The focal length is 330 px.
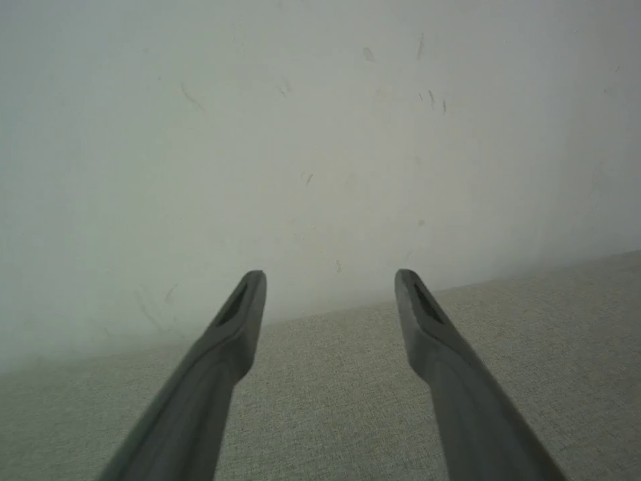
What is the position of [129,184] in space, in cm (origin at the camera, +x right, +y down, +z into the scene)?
(-21.6, -6.4, 38.0)

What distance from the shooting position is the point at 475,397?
0.194ft

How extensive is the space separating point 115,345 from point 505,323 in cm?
48.7

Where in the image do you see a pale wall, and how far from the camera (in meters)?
[316, 133], 0.391 meters

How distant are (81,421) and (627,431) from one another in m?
0.370

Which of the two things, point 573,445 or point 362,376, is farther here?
point 362,376

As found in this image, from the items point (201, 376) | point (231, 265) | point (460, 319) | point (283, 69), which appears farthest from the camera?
point (231, 265)

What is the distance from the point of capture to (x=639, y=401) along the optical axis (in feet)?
0.626

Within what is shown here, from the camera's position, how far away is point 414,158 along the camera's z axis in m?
0.425

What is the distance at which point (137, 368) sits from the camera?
0.312 meters

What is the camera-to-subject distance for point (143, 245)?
41.4 centimetres

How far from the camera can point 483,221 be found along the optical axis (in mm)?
484

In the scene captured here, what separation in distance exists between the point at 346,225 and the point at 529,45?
1.082 ft

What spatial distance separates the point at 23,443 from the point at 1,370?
0.999 ft

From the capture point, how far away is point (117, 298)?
0.438 meters

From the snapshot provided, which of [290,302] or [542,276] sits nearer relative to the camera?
[542,276]

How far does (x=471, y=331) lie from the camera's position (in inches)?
11.21

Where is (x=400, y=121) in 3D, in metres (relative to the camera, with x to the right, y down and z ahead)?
(0.099, -0.148, 0.401)
